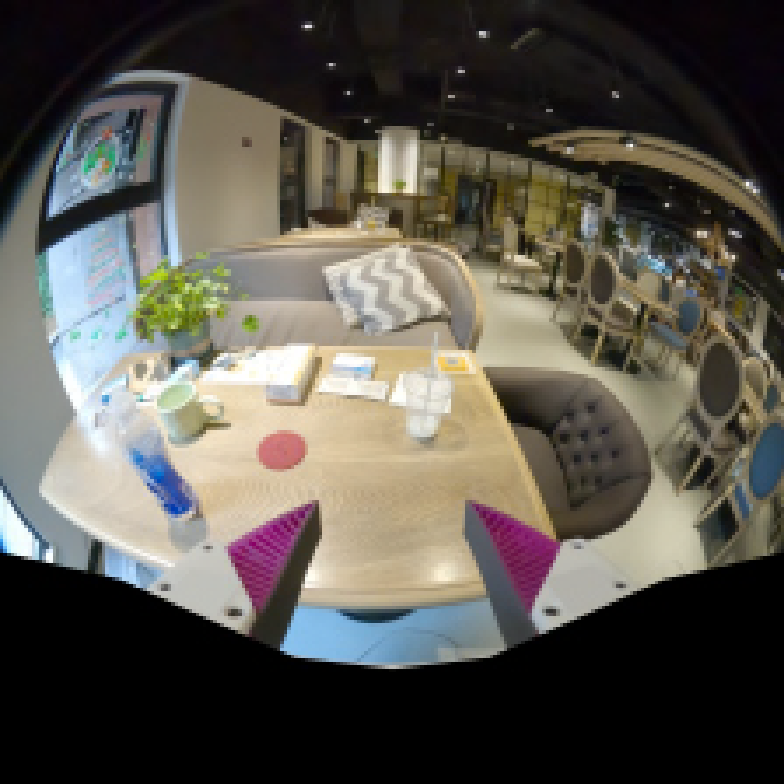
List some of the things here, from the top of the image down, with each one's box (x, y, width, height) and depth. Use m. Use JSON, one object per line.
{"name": "zigzag patterned pillow", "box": [357, 203, 31, 25], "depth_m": 3.530}
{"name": "green potted plant", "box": [602, 217, 21, 35], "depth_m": 4.439}
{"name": "round back chair", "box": [564, 238, 24, 52], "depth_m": 2.441}
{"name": "gray sofa", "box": [192, 242, 291, 108], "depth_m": 1.564}
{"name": "zigzag patterned pillow", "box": [322, 245, 77, 84], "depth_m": 1.463}
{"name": "zigzag patterned pillow", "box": [343, 248, 109, 88], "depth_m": 1.366}
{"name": "round back chair", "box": [588, 252, 32, 66], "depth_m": 1.986}
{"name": "green potted plant", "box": [133, 259, 126, 101], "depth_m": 0.578}
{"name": "tissue box", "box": [266, 343, 49, 59], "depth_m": 0.629}
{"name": "dark tufted armchair", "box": [486, 368, 165, 171], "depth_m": 0.804}
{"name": "clear plastic cup", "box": [402, 368, 53, 73], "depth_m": 0.500}
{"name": "light green mug", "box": [158, 382, 66, 59], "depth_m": 0.467}
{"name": "blue bottle", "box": [108, 388, 92, 134], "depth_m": 0.280}
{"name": "red round coaster", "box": [259, 430, 45, 39], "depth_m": 0.517}

